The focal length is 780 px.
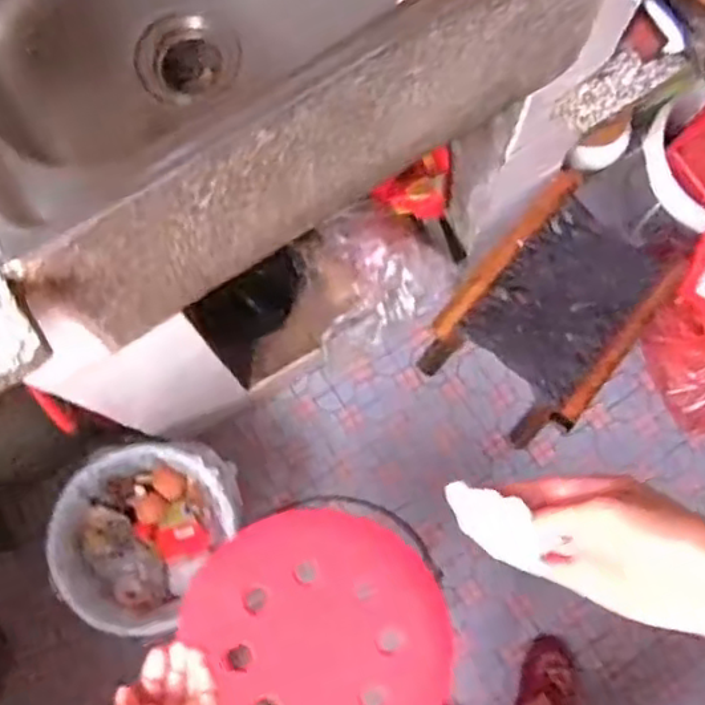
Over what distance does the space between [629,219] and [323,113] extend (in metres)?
0.84

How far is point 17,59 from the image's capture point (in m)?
0.75

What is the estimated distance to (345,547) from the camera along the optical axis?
893 mm

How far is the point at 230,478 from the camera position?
1.10 meters

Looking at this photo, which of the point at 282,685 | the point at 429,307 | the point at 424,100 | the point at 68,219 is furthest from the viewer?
the point at 429,307

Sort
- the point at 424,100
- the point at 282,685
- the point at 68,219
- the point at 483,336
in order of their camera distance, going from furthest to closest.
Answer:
the point at 483,336
the point at 282,685
the point at 424,100
the point at 68,219

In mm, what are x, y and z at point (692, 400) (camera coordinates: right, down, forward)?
(544, 78, 1242)

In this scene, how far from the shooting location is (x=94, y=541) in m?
1.09

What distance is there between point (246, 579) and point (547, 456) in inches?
25.66

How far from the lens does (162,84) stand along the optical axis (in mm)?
799

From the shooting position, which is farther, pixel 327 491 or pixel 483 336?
pixel 327 491

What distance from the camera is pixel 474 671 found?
1.24 meters

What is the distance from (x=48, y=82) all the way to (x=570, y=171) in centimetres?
72.0

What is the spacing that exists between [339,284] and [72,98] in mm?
554

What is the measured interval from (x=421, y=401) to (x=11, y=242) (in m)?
0.87

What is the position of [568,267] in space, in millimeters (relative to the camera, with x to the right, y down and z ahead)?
(311, -120, 1125)

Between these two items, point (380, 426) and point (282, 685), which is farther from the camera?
point (380, 426)

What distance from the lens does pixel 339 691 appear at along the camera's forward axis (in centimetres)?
86.3

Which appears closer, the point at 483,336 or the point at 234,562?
the point at 234,562

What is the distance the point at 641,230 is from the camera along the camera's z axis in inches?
50.98

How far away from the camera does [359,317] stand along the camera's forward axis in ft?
3.99

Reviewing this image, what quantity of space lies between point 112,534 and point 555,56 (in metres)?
0.83

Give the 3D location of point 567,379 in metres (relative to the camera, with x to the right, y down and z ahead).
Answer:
(0.306, 0.039, 1.106)
